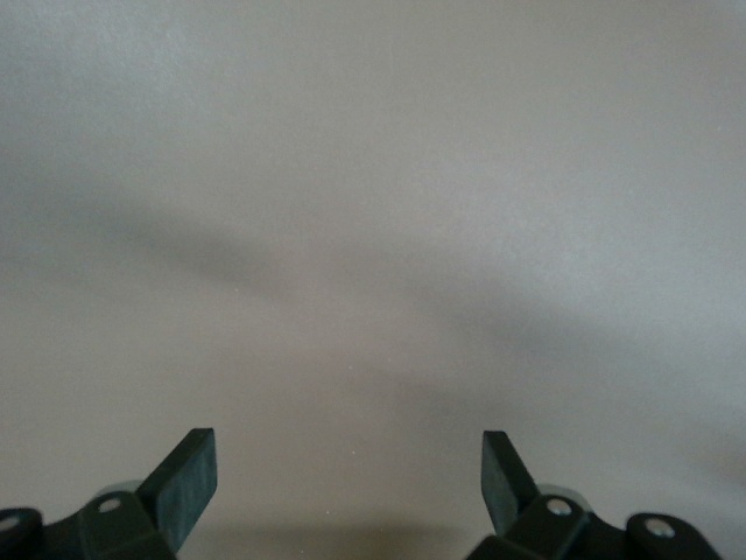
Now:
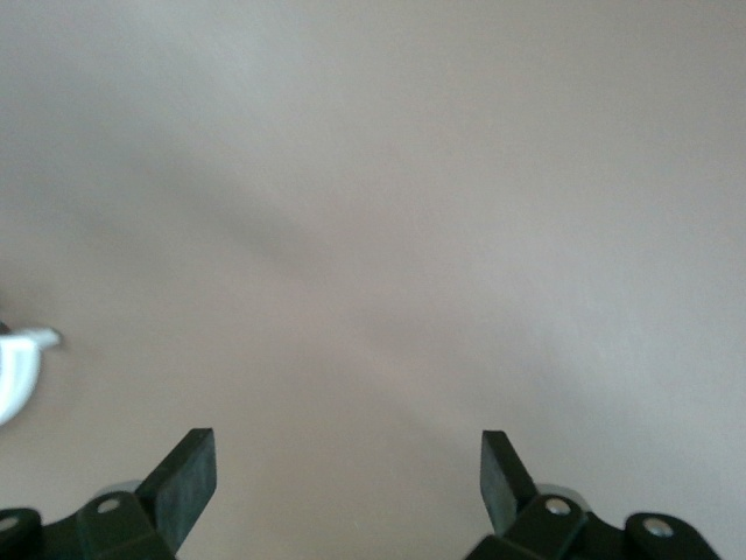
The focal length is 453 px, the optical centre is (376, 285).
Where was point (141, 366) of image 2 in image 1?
[34, 409]
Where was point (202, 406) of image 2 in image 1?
[120, 435]
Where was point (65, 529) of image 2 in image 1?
on the gripper
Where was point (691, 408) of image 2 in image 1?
[646, 313]
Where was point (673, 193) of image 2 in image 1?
[589, 83]
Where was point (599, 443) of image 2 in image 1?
[561, 371]
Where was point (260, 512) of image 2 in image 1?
[220, 528]
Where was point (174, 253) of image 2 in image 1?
[32, 271]
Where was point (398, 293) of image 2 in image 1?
[309, 260]
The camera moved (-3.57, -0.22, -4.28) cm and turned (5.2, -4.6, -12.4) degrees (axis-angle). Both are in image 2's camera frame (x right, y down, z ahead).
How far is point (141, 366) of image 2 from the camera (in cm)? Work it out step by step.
Match in image 1: (34, 409)
Lens distortion: small
Without the rotation = (34, 409) rotated by (-5.2, 4.6, 12.4) degrees = (60, 375)
Shift in x = 60 − 141 = -81 px
Pixels from centre = 60 − 376 = -316 px
Depth = (focal length × move right − pixels from centre × move ahead) / shift = (453 × (-3.57) − (-316) × (-4.28)) / (-81) = (-1617.21 − 1352.48) / (-81) = -2969.69 / (-81) = 36.7 cm
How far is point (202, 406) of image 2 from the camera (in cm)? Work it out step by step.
Match in image 1: (120, 435)
Lens distortion: small
Without the rotation = (120, 435) rotated by (-5.2, 4.6, 12.4) degrees = (130, 419)
Shift in x = 130 − 202 = -72 px
Pixels from centre = 130 − 376 = -246 px
Depth = (focal length × move right − pixels from centre × move ahead) / shift = (453 × (-3.57) − (-246) × (-4.28)) / (-72) = (-1617.21 − 1052.88) / (-72) = -2670.09 / (-72) = 37.1 cm
